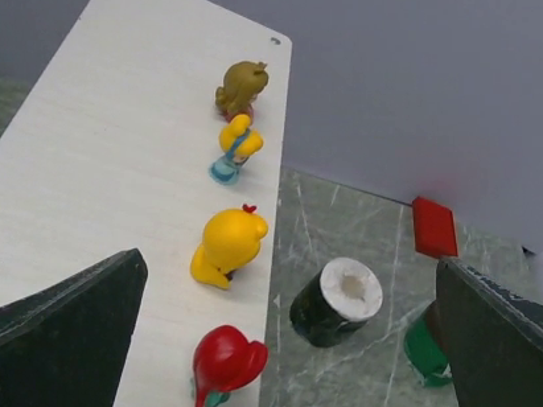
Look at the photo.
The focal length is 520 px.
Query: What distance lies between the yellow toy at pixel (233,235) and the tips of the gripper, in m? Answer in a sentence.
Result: The straight-line distance between the gripper tips and the yellow toy at pixel (233,235) is 0.171 m.
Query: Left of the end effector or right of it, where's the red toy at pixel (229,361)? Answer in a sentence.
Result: To reach the red toy at pixel (229,361), the hand has to go left.
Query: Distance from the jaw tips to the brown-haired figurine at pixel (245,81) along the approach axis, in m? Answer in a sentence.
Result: The fingertips would draw level with the brown-haired figurine at pixel (245,81) after a forward move of 0.264 m.
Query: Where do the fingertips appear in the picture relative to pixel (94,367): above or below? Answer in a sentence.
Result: The fingertips appear above pixel (94,367) in the picture.
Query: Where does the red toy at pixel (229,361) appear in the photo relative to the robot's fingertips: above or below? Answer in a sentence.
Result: In the photo, the red toy at pixel (229,361) is below the robot's fingertips.
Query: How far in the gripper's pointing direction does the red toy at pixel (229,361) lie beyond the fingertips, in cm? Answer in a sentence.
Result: The red toy at pixel (229,361) lies ahead of the gripper tips, along the gripper axis, by 2.4 cm.
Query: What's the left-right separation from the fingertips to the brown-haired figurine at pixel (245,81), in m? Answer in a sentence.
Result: The side-to-side move that centers the gripper on the brown-haired figurine at pixel (245,81) is 0.050 m to the left.
